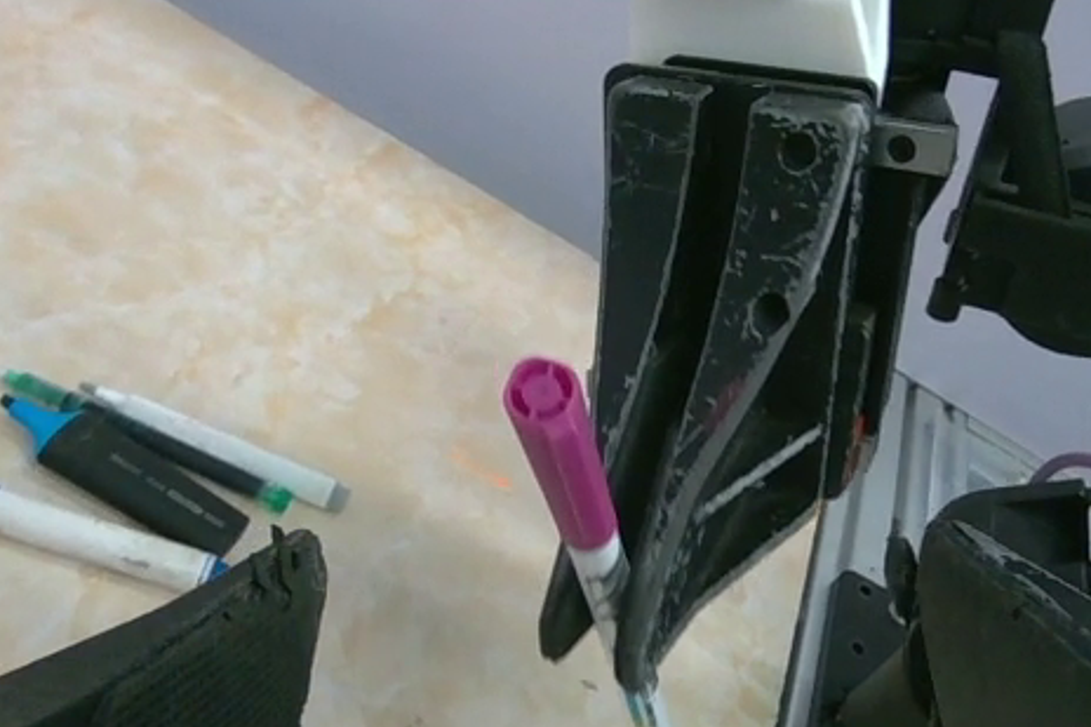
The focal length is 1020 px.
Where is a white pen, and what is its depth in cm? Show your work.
Pixel: (309, 485)
Edges: (80, 385), (343, 500)
Size in pixels = √((343 − 80)² + (500 − 385)²) = 287 px
Real size ≈ 11.1 cm
Depth = focal length × real size ÷ size in pixels = 1020 × 11.1 ÷ 287 = 39.4 cm
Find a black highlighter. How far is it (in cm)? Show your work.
Pixel: (81, 445)
Edges: (4, 395), (234, 541)
Size in pixels = √((234 − 4)² + (541 − 395)²) = 272 px
Real size ≈ 10.1 cm
Depth = focal length × real size ÷ size in pixels = 1020 × 10.1 ÷ 272 = 37.9 cm
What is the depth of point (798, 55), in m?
0.219
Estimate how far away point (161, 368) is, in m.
0.429
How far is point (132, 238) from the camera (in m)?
0.469
